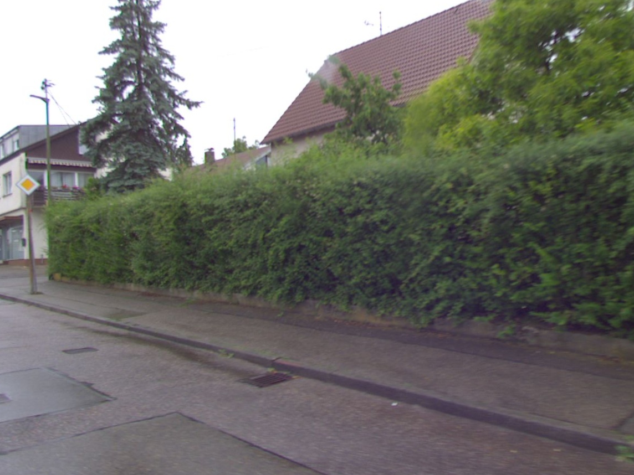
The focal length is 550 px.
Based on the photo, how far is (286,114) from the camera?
81.8 feet

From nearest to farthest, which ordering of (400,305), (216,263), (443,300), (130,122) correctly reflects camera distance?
(443,300) < (400,305) < (216,263) < (130,122)

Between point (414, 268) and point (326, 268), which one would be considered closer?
point (414, 268)

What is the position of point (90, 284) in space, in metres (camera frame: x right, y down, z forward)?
(-6.51, 1.33, 16.82)

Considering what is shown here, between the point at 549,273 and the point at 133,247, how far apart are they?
35.4 feet

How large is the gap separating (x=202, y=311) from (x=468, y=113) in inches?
233

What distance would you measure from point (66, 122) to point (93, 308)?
1170 inches

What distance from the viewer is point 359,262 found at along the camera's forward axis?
8.18 m

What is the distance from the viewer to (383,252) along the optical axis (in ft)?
25.5

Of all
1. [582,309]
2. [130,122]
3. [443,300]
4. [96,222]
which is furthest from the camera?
[130,122]

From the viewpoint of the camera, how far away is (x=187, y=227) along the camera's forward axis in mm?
11761

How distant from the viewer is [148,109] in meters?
18.4

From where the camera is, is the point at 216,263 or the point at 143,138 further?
the point at 143,138

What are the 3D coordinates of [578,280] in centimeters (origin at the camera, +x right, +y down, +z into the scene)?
(286, 47, 581)

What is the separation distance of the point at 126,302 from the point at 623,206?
10.4 metres

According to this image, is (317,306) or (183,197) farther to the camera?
(183,197)

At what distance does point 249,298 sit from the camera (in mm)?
10628

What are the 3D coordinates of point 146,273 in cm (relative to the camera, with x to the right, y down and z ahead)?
(-399, 83, 1355)

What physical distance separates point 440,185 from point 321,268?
10.4 ft

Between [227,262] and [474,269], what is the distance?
5569 mm

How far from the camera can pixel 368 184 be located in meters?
7.85

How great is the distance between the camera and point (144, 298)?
42.6 ft

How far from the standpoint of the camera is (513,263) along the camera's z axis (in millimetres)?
6401
